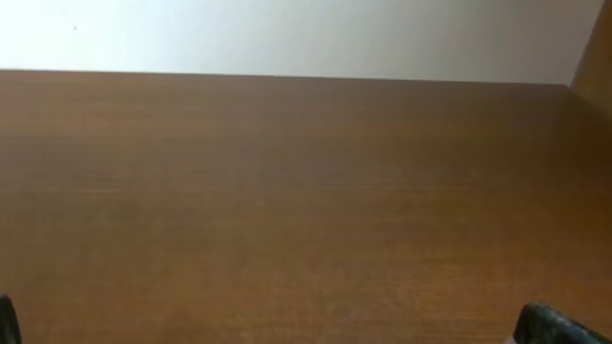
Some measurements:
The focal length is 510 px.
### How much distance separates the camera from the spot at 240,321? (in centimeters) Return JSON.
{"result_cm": 31.1}

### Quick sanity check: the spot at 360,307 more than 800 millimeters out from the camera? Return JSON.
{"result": false}

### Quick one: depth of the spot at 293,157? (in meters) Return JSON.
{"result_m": 0.479}

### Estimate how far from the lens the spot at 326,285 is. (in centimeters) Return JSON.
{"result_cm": 34.7}

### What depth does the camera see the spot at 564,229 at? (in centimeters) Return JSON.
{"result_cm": 44.0}

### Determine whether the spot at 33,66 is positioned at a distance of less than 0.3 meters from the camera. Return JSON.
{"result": false}

